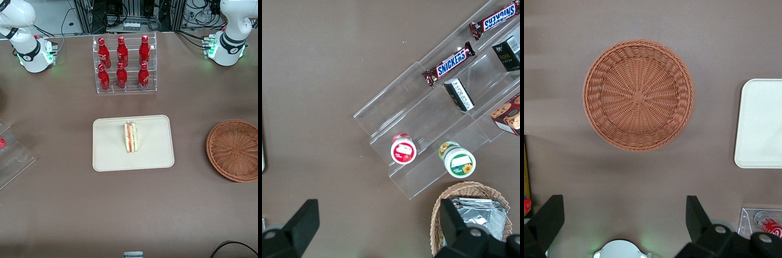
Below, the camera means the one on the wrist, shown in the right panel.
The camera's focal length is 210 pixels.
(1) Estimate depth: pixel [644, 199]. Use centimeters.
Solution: That's 67.6 centimeters.
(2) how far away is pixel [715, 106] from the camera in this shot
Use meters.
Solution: Approximately 0.612 meters.
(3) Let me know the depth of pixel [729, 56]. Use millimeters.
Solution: It's roughly 582 millimeters from the lens.
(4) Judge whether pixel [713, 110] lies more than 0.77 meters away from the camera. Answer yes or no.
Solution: No.
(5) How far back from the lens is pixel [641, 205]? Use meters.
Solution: 0.681 meters from the camera.
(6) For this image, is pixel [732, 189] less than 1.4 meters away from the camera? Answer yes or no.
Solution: Yes.
